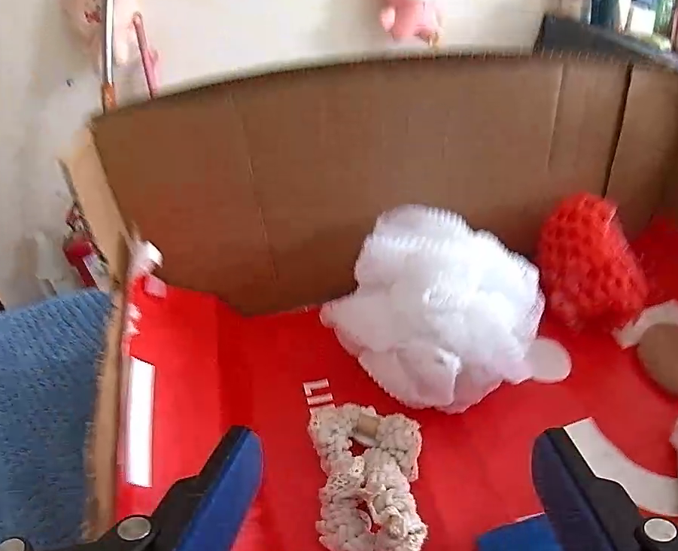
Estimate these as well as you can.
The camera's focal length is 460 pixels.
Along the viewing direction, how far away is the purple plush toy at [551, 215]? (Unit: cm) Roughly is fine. No purple plush toy in this image.
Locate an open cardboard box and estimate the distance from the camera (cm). [399, 164], 22 cm
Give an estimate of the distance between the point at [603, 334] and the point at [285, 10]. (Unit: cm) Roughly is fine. 106 cm.
